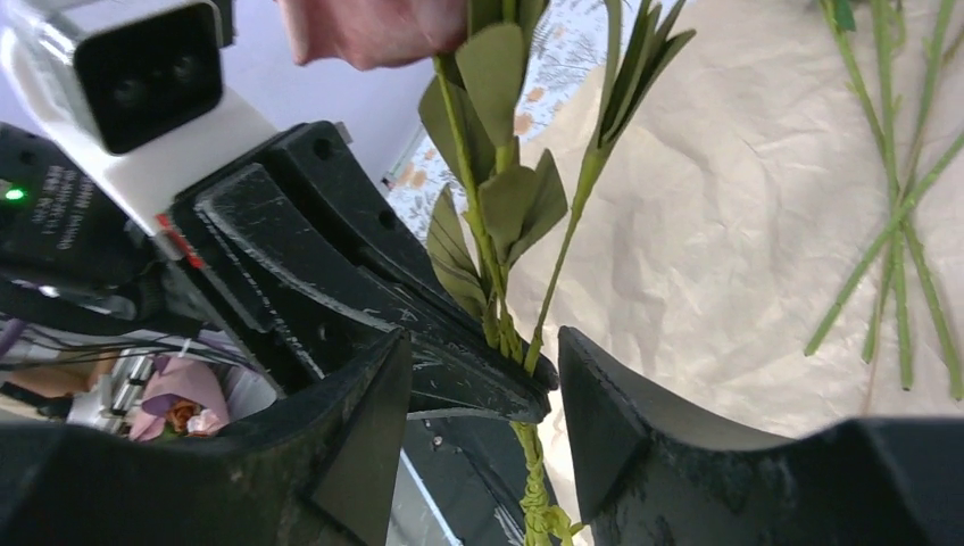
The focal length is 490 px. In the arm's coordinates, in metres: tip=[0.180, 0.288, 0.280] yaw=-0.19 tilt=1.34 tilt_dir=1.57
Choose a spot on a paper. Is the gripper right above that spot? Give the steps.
Paper: at (734, 216)
Spot straight below the gripper: (504, 345)
Error right in the image ~ 0.031 m
Error up in the image ~ 0.151 m
Image right, in the arm's axes = (cos(yaw), sin(yaw)) = (cos(-0.19), sin(-0.19)) = (0.982, -0.189)
Image up, in the arm's axes = (-sin(yaw), cos(yaw)) = (0.189, 0.982)
Move = error right * image right + error up * image up = 0.031 * (0.982, -0.189) + 0.151 * (0.189, 0.982) = (0.059, 0.142) m
Goal = tip + move = (0.180, 0.288) + (0.059, 0.142) = (0.239, 0.430) m
Length of the move = sqrt(0.059**2 + 0.142**2) = 0.154 m
Lined up (within 0.02 m)? 0.154 >= 0.02, so no
